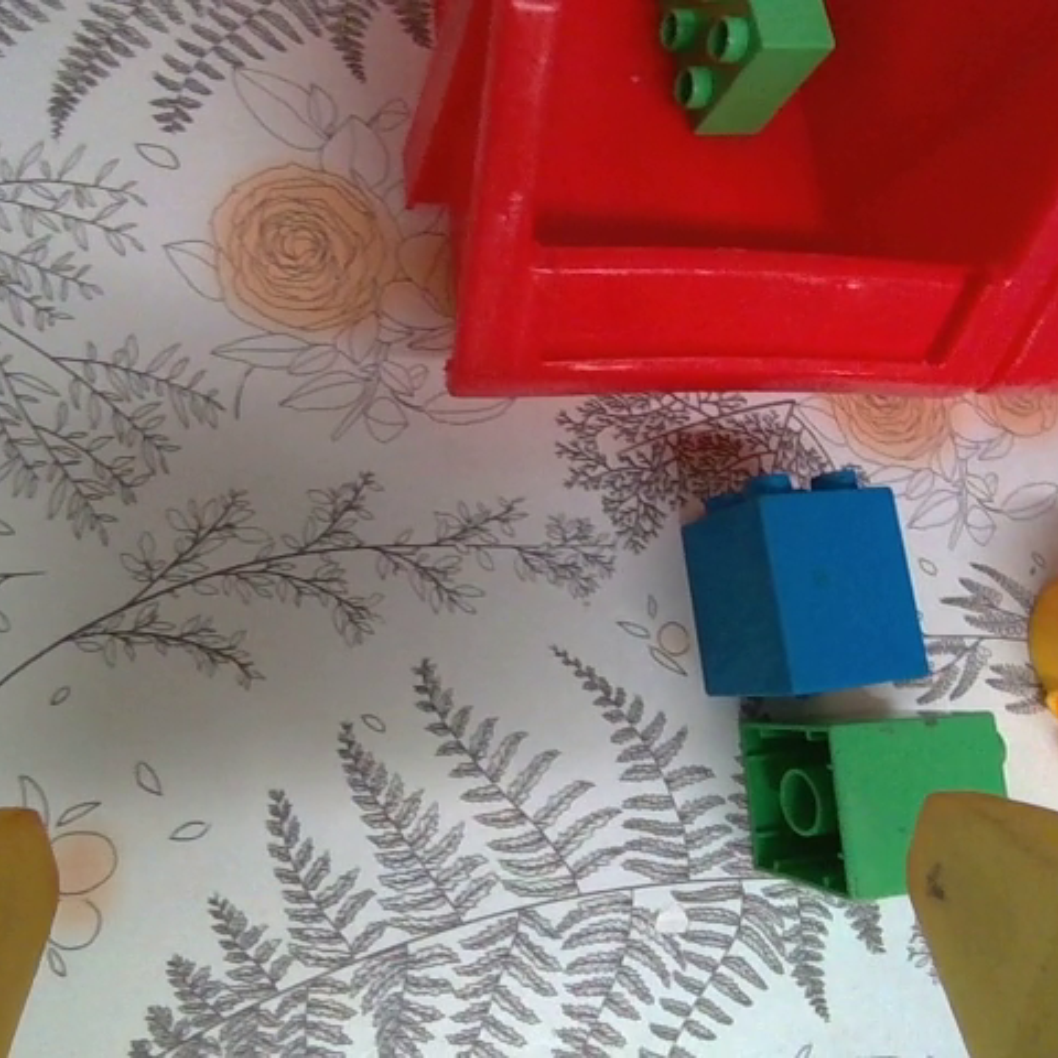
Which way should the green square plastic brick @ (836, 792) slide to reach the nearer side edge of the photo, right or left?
Right.
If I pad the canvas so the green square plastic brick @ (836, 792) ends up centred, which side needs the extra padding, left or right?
Right.
